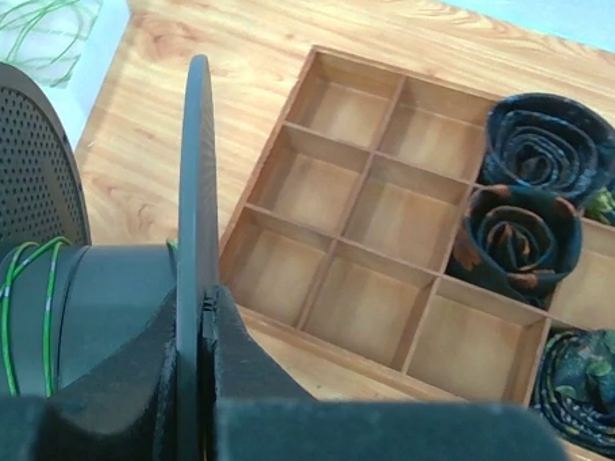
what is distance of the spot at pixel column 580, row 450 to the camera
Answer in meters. 0.428 m
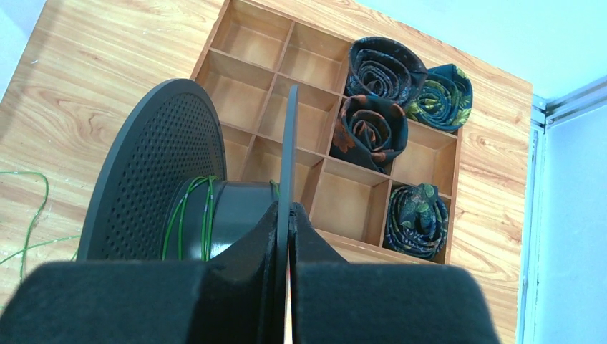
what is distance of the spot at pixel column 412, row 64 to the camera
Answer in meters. 0.386 m
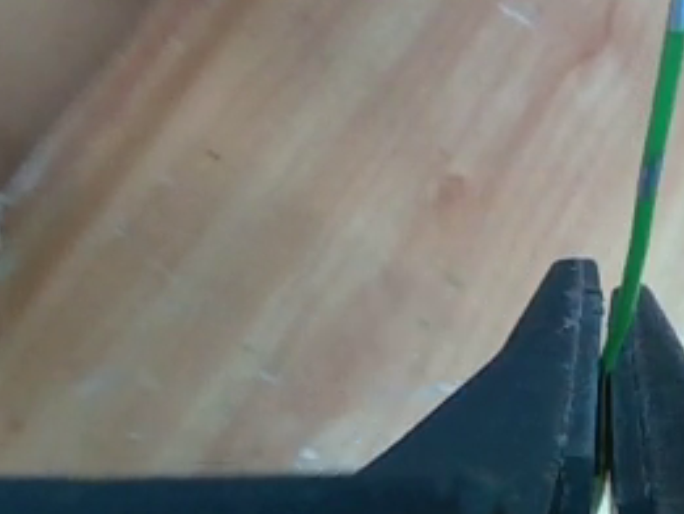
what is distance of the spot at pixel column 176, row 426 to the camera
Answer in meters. 0.217 m
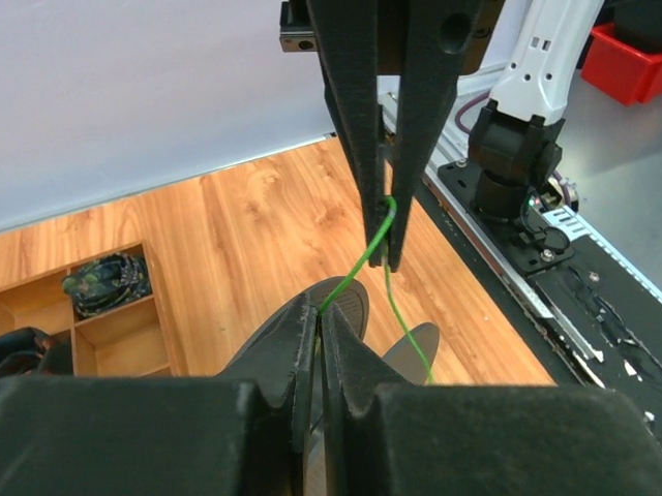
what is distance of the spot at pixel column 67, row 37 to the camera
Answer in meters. 0.542 m
